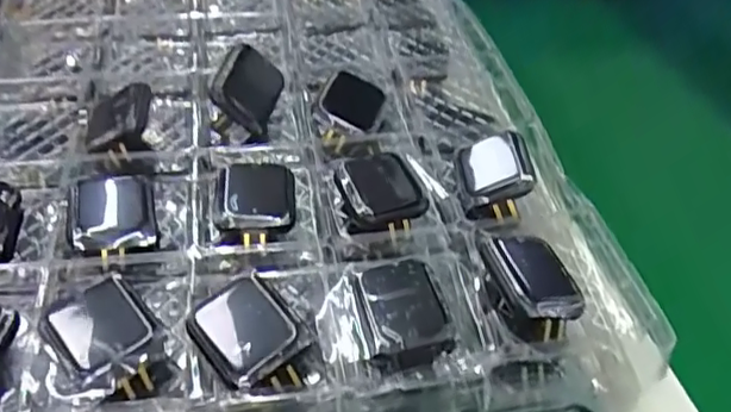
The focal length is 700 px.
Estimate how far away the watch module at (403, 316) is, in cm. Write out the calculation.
Endpoints: (388, 264), (414, 367)
Actual size: about 4.2 cm
Size in pixels = sqrt((414 - 388)^2 + (367 - 264)^2) = 106 px
Distance from the camera = focal length * actual size / size in pixels = 700 * 4.2 / 106 = 27.7 cm
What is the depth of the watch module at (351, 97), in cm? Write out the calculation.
Endpoints: (323, 89), (378, 117)
Actual size: about 3.3 cm
Size in pixels = sqrt((378 - 323)^2 + (117 - 89)^2) = 62 px
Distance from the camera = focal length * actual size / size in pixels = 700 * 3.3 / 62 = 37.3 cm
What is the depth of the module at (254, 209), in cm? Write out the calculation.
Endpoints: (213, 206), (295, 206)
Actual size: about 3.8 cm
Size in pixels = 295 - 213 = 82 px
Distance from the camera = focal length * actual size / size in pixels = 700 * 3.8 / 82 = 32.4 cm
